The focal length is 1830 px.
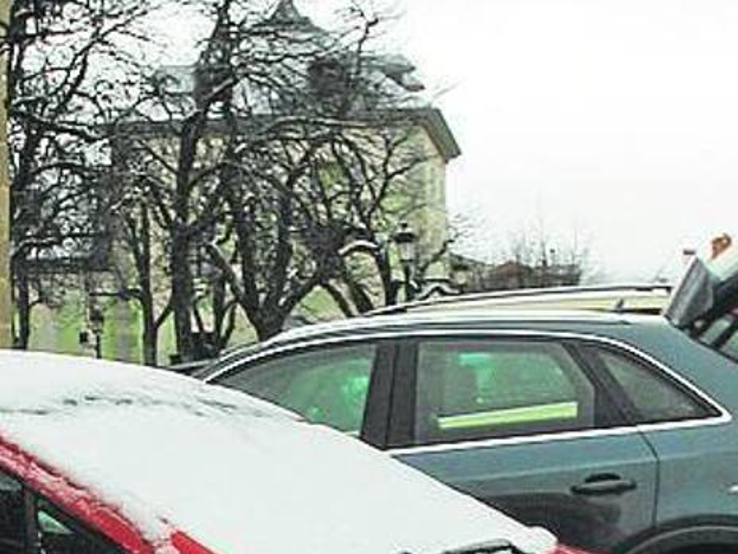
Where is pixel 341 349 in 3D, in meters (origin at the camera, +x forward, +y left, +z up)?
(7.12, 0.10, -0.28)

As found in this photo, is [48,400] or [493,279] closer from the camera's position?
[48,400]

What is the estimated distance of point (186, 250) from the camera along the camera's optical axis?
3540cm

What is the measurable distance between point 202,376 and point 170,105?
2700 centimetres

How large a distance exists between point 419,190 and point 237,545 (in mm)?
44205

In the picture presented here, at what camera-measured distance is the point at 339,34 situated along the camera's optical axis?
123 ft

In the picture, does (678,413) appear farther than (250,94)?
No

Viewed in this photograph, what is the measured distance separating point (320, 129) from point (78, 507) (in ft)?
107

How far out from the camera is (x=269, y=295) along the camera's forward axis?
36.9 metres

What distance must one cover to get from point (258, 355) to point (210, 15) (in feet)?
89.1

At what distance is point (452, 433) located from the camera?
6726mm

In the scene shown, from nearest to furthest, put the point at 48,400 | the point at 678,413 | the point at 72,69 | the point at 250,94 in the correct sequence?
the point at 48,400 → the point at 678,413 → the point at 72,69 → the point at 250,94

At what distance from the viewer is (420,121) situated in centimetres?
4688

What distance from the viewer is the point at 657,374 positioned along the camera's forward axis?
654cm

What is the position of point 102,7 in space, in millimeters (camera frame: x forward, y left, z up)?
(29257, 4095, 4178)

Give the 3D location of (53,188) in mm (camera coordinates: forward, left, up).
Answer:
(29948, 4976, 1391)

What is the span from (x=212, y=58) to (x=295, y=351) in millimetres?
27579

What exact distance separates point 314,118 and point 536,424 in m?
29.7

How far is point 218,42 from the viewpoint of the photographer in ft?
112

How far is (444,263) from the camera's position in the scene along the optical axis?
49.5 m

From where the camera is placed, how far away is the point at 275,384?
719cm

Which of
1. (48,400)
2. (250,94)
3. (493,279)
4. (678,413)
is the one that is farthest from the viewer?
(493,279)

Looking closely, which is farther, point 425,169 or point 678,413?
point 425,169
